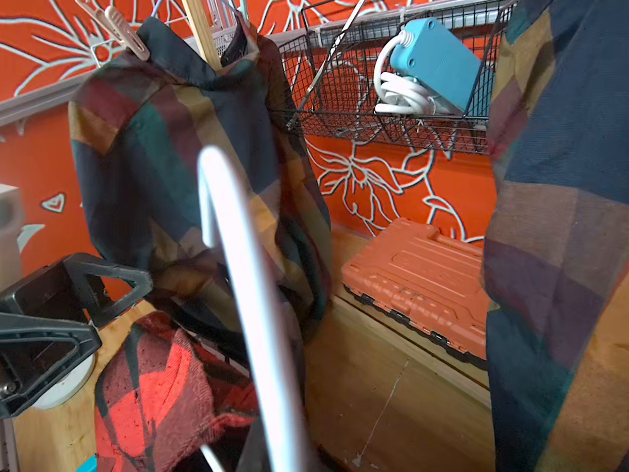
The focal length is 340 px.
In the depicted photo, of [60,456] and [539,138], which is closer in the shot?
[539,138]

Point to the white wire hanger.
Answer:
(256,313)

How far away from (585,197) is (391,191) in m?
0.478

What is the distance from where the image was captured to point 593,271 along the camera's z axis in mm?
229

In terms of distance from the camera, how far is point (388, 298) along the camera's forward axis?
1.822 ft

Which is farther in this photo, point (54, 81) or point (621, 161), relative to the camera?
point (54, 81)

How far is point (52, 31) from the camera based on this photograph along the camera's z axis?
1.816 feet

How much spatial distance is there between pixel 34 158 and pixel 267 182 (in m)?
0.457

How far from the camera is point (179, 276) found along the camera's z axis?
1.382ft

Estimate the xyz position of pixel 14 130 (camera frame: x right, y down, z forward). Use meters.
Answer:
(-0.527, -0.173, 0.544)

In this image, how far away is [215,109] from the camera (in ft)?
1.431

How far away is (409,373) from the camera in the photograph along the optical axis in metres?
0.503

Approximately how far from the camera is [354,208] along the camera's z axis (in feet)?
2.641

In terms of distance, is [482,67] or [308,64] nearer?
[482,67]

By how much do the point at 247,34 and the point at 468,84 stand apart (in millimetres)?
300

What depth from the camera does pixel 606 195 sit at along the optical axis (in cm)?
22.3

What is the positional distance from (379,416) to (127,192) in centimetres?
41.5

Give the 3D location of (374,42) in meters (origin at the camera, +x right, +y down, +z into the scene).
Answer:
(0.090, -0.284, 0.551)
